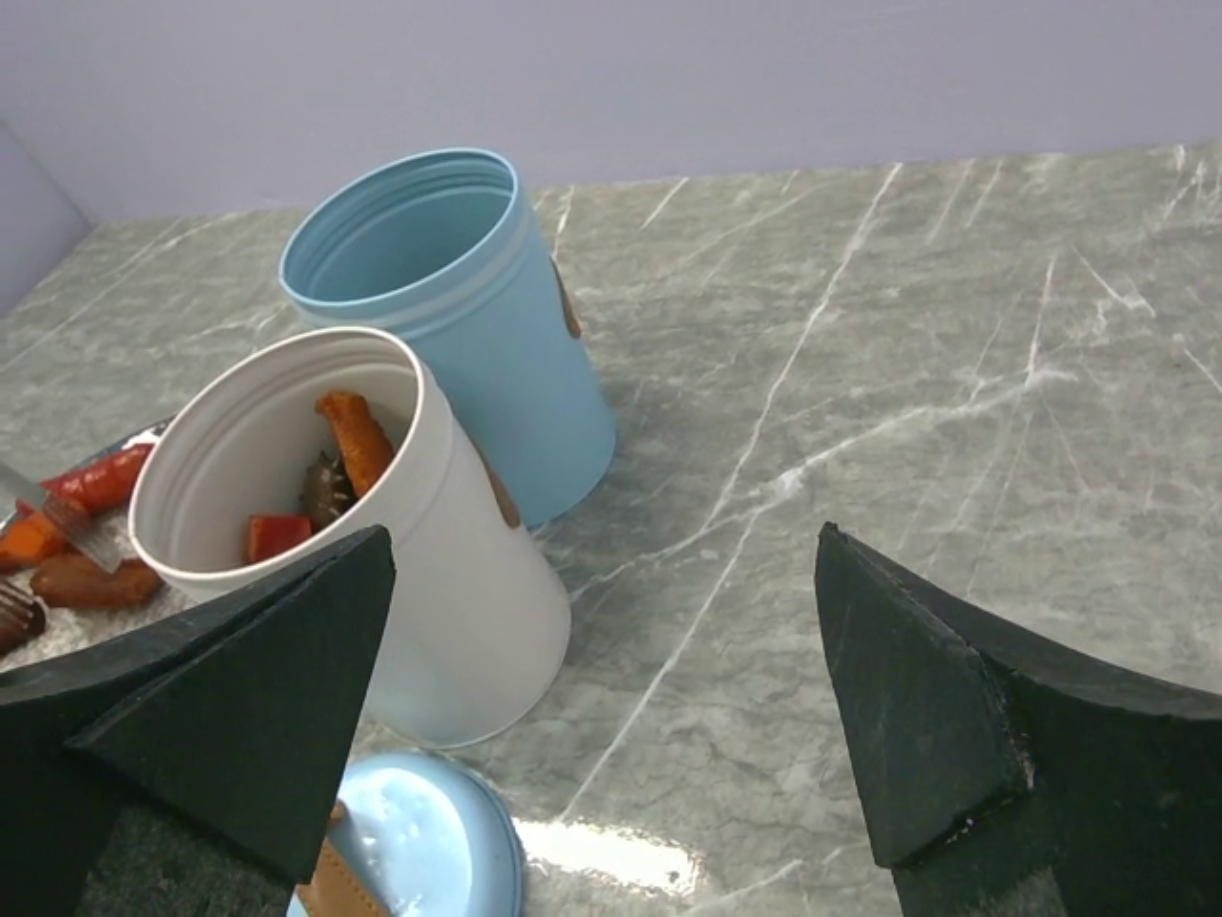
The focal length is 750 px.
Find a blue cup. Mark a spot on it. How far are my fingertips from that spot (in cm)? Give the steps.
Where the fingertips would meet: pixel (598, 547), depth ≈ 14.9 cm
Blue cup: pixel (426, 253), depth ≈ 37.1 cm
Forward = object depth − fingertip depth = 37.1 − 14.9 = 22.2 cm
Right of the fingertips ≈ -9.3 cm
Down from the fingertips ≈ -11.8 cm
Straight-line distance = √(forward² + right² + down²) = √(22.2² + (-9.3)² + (-11.8)²) = 26.8 cm
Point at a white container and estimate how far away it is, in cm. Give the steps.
Position in the image: (478, 625)
Edge pixels: (194, 402), (566, 646)
Size in the image = √((566 − 194)² + (646 − 402)²) = 445 px
True size ≈ 18.0 cm
Depth = focal length × true size / size in the image = 750 × 18.0 / 445 = 30.3 cm
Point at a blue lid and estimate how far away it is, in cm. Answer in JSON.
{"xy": [426, 835], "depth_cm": 28.0}
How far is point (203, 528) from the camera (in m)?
0.27
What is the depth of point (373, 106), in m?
0.59
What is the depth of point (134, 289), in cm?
66.0
